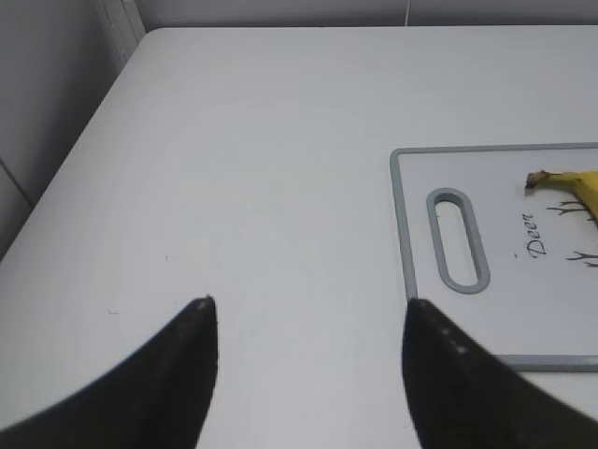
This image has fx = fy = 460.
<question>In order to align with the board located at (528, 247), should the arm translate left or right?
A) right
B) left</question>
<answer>A)</answer>
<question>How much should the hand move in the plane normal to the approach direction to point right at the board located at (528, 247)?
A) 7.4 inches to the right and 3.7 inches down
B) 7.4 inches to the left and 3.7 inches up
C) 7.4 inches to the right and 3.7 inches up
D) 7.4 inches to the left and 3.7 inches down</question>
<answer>A)</answer>
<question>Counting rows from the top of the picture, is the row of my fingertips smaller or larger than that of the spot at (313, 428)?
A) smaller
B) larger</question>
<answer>A)</answer>
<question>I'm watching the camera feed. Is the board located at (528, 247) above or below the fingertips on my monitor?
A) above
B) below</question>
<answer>A)</answer>
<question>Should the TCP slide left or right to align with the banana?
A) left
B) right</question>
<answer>B)</answer>
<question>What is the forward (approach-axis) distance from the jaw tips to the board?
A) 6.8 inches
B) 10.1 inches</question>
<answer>B)</answer>
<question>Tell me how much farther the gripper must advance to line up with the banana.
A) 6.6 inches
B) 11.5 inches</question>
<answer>B)</answer>
